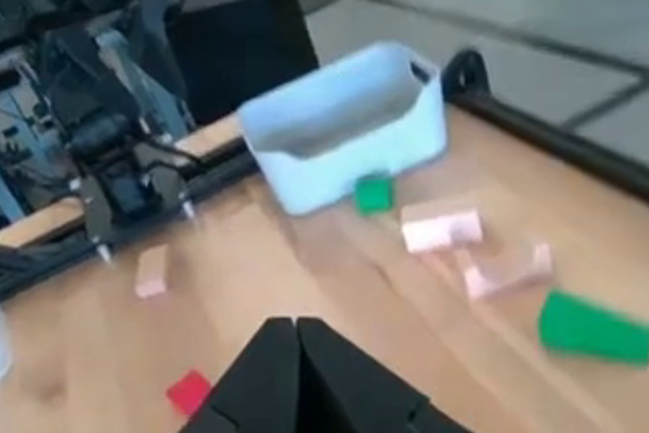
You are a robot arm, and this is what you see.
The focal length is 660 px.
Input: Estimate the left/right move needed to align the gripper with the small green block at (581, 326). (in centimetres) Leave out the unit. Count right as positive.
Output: +20.7
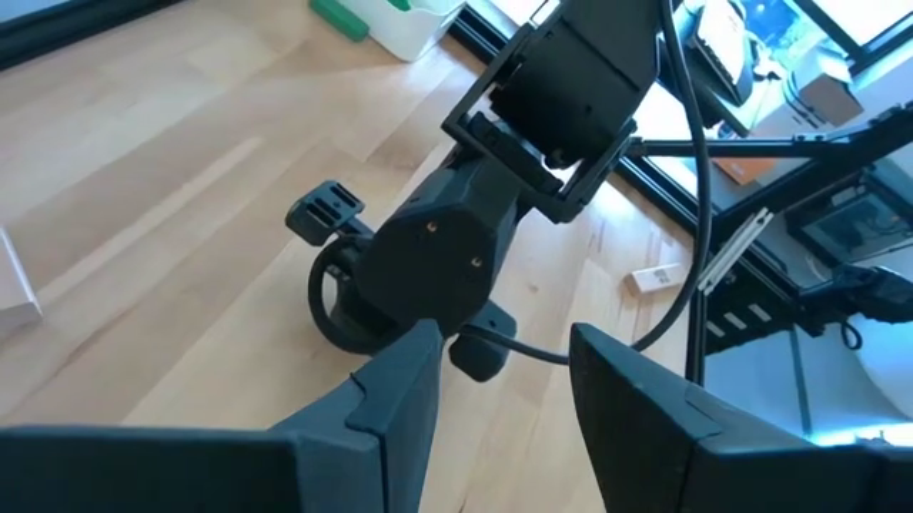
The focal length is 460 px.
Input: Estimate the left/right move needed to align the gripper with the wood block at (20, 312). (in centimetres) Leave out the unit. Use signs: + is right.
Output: -27.3
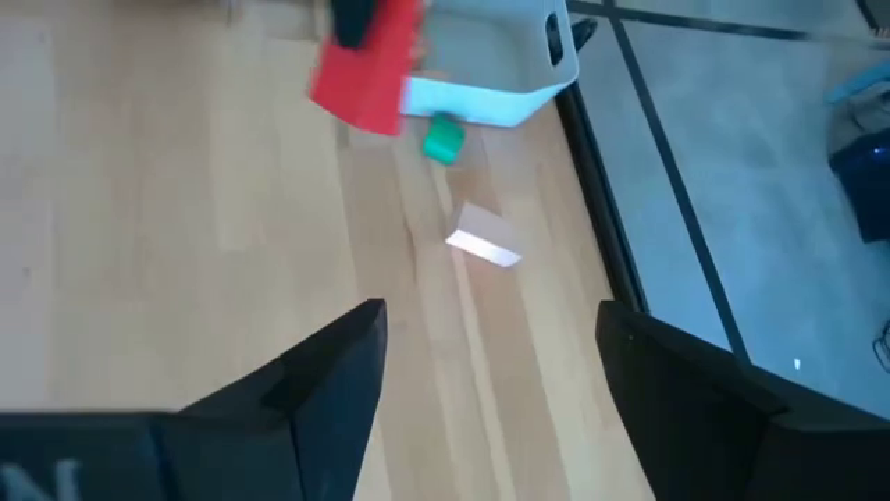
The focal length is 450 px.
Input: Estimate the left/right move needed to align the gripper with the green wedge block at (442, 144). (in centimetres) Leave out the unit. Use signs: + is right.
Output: -1.2
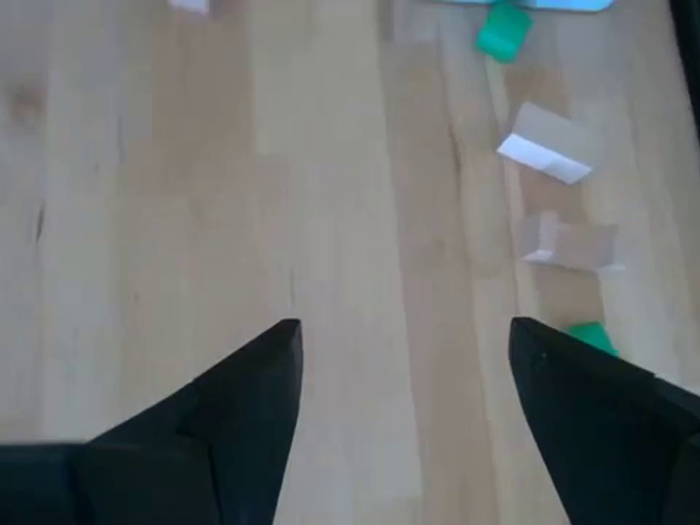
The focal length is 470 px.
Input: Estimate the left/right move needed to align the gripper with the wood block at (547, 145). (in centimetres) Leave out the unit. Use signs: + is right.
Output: +11.7
